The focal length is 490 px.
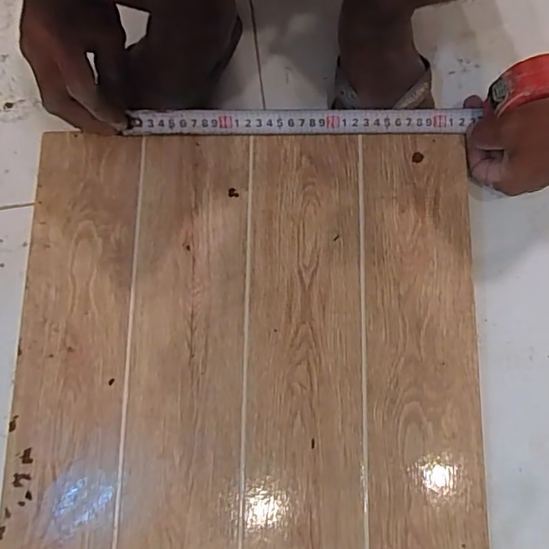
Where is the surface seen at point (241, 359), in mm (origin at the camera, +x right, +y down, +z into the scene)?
(-26, 73, 423)

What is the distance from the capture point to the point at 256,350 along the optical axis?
1.386 ft

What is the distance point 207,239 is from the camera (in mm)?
450

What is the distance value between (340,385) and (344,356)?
24 mm

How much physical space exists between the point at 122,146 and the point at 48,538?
0.342 metres

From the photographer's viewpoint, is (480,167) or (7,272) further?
(7,272)

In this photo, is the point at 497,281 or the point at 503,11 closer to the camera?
the point at 497,281

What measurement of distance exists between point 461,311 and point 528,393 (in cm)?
9.7

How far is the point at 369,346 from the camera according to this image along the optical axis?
40.8 centimetres

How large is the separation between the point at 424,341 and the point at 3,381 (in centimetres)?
38.4

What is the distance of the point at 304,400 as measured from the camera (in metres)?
0.407

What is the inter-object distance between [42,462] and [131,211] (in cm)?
22.6

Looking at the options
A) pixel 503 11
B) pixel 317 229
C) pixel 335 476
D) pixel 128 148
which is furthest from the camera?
pixel 503 11

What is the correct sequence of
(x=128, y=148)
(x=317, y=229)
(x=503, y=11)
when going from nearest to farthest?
(x=317, y=229) → (x=128, y=148) → (x=503, y=11)

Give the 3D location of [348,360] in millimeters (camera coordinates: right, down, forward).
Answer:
(65, 74, 409)

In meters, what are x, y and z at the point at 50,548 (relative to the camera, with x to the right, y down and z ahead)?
(-0.176, 0.221, 0.412)

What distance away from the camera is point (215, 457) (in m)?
0.410

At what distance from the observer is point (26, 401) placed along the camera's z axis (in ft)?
1.451

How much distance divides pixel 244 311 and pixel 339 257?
0.096 meters

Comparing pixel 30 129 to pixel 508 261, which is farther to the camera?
pixel 30 129

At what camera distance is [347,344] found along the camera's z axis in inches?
16.21

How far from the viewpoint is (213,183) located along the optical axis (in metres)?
0.462

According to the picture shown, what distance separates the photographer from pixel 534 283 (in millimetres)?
431
